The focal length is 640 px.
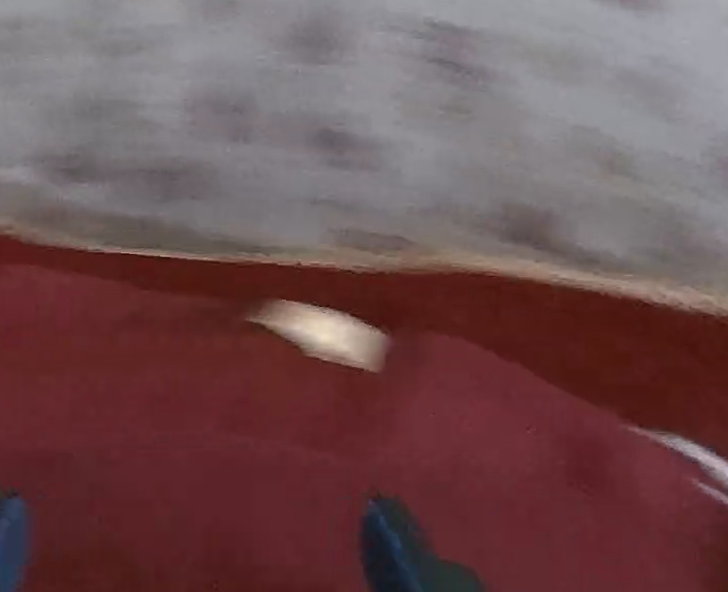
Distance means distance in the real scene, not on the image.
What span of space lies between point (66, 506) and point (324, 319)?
0.134 m

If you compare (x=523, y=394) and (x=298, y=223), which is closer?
(x=523, y=394)

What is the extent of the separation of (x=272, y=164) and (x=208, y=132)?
39mm

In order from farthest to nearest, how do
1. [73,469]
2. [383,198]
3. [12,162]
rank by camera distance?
1. [12,162]
2. [383,198]
3. [73,469]

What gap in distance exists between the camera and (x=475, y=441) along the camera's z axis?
0.235m

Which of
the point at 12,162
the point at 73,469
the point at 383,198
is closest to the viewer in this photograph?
the point at 73,469

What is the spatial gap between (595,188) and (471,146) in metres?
0.063

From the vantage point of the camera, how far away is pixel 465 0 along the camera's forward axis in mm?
271

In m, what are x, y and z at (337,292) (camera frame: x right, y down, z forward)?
(-0.014, -0.002, 0.323)

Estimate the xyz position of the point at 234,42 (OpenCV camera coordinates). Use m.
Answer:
(-0.059, -0.129, 0.299)

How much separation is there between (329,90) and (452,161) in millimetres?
68

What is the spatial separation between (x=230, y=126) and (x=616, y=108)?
19.3 centimetres

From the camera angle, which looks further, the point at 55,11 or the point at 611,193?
the point at 55,11

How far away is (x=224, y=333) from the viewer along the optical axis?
0.282m

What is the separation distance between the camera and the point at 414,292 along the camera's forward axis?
31.6 cm

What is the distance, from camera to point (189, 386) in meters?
0.259

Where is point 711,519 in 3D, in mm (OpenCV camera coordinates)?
(133, 76, 199)

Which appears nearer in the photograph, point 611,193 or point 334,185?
point 611,193

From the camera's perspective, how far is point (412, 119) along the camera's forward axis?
29.5cm

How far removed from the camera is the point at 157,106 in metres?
0.320

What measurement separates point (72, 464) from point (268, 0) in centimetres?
23.4

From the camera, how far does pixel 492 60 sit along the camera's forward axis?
277 mm

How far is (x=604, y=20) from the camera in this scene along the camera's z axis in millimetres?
260
